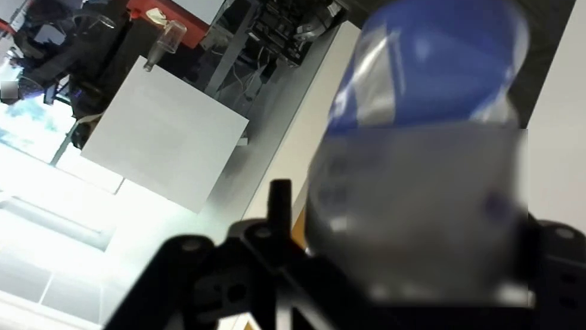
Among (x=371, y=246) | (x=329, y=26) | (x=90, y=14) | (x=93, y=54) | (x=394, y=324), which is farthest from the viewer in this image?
(x=93, y=54)

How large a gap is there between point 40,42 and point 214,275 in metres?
5.890

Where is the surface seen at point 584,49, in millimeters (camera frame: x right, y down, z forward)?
(470, -186, 692)

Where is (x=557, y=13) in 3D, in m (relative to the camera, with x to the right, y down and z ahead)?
(1.098, -0.630, 1.784)

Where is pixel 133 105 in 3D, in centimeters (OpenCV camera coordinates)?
(-98.5, -36.7, 273.3)

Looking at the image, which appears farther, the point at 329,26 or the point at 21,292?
the point at 21,292

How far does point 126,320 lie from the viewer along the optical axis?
89 millimetres

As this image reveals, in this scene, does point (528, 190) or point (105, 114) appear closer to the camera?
point (528, 190)

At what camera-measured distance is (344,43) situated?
2463 millimetres

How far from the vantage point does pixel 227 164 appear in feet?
10.251

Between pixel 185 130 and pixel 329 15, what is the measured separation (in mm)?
1152

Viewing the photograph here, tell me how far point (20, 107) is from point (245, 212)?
3.538m

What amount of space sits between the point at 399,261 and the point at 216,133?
282.6 cm

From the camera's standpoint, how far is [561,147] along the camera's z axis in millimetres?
649

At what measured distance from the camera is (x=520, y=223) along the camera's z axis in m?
0.131

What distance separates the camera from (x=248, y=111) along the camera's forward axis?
3.432 metres

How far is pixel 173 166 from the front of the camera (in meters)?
2.817

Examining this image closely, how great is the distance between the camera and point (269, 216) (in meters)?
0.132

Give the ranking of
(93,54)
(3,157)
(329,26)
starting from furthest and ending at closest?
(3,157) > (93,54) > (329,26)

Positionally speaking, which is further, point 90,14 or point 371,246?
point 90,14

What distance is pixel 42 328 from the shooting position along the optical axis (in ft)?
11.579

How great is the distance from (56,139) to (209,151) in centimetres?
270.2

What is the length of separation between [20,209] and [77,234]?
614mm
